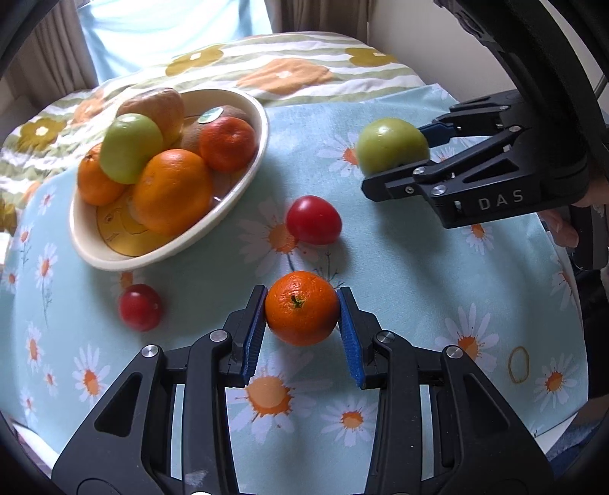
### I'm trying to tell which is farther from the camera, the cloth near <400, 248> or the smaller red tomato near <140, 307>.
The cloth, I'd say.

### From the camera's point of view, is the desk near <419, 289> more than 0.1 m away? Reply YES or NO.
YES

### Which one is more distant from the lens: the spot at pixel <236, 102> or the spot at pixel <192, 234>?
The spot at pixel <236, 102>.

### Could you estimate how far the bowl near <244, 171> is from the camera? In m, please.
0.143 m or so.

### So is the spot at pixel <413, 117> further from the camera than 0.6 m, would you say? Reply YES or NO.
NO

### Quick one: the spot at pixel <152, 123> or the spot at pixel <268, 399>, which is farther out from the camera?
The farther one is the spot at pixel <152, 123>.

